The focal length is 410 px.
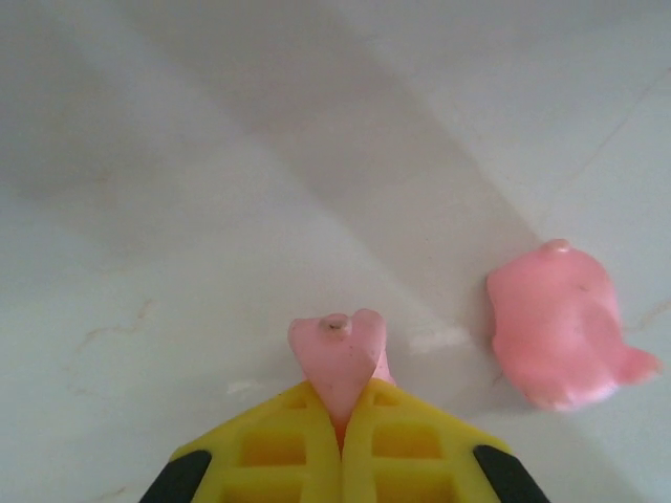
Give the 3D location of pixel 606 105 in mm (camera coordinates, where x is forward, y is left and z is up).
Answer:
(114, -75, 41)

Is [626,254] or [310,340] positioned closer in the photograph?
[310,340]

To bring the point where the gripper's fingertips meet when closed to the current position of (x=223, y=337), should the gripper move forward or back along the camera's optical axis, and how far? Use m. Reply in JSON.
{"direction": "forward", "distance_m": 0.026}

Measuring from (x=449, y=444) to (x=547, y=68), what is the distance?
0.333 feet

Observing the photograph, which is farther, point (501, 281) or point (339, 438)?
point (501, 281)

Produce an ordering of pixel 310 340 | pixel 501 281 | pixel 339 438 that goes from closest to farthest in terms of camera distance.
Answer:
1. pixel 339 438
2. pixel 310 340
3. pixel 501 281

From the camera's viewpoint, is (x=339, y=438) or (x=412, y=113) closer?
(x=339, y=438)

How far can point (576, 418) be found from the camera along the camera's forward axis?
12.9cm

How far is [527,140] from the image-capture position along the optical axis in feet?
0.375

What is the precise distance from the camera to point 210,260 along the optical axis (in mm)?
116

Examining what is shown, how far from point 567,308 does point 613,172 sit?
4.8cm

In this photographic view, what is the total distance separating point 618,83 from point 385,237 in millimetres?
77

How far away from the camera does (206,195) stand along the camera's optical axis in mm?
113

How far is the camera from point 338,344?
0.088m

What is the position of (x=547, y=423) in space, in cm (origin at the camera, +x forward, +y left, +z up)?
(12.8, -6.7, -5.4)

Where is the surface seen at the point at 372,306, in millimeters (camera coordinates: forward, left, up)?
(120, -11, -16)

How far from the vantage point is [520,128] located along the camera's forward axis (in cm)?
11.4

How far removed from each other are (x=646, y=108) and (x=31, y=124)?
0.550ft

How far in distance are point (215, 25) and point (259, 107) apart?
0.076 ft

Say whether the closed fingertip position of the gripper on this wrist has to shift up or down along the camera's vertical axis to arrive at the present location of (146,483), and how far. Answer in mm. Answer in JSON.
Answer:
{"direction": "down", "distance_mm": 37}

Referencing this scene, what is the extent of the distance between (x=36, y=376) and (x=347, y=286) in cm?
9.4

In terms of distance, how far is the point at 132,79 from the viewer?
0.107 meters

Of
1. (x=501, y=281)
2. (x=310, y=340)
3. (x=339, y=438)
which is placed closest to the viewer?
(x=339, y=438)

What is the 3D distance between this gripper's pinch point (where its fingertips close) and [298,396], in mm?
15

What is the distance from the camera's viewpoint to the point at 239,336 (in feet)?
0.392

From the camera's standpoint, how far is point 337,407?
0.078 meters

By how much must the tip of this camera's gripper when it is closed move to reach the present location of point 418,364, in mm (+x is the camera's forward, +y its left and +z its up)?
(29, -23, 1)
